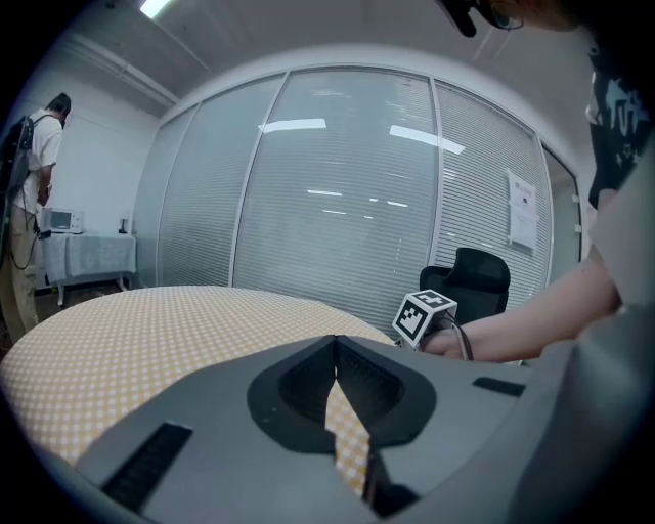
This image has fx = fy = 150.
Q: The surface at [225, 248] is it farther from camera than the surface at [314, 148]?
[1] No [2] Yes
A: 2
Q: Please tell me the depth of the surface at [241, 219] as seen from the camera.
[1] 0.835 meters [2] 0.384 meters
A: 1
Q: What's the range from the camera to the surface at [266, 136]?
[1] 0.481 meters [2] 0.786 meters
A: 2
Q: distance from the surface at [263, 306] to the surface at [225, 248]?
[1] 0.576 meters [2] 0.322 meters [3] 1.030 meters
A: 1
